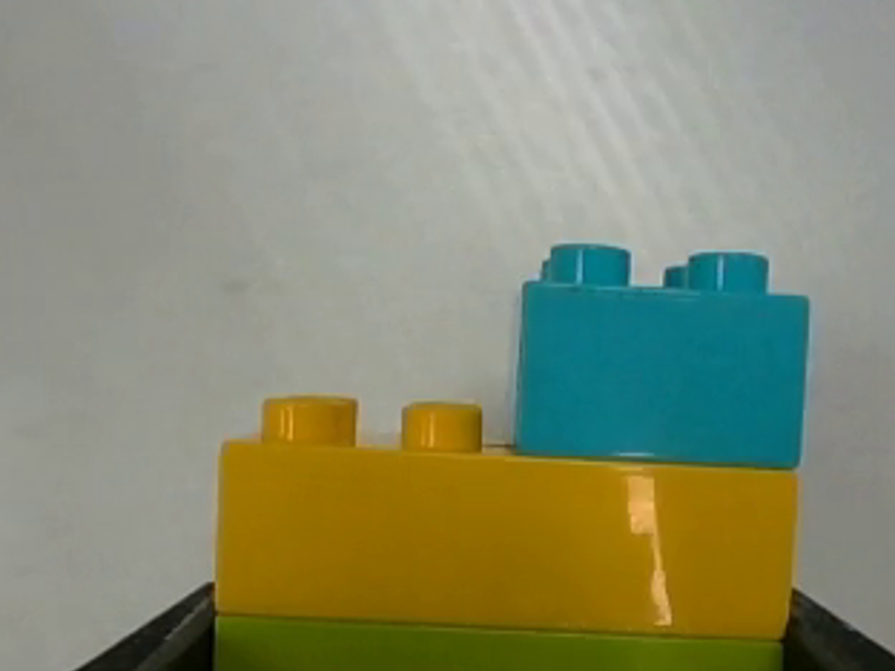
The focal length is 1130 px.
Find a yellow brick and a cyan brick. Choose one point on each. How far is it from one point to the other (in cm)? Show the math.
Yellow brick: pixel (431, 529), depth ≈ 12.2 cm
Cyan brick: pixel (687, 371), depth ≈ 12.2 cm
Gap across the image ≈ 3.2 cm
Depth gap = 12.2 - 12.2 = 0.0 cm
Total distance = sqrt(gap across the image^2 + depth gap^2) = sqrt(3.2^2 + 0.0^2) = 3.2 cm
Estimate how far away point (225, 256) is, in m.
0.194
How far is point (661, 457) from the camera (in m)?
0.122
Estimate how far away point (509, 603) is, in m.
0.122
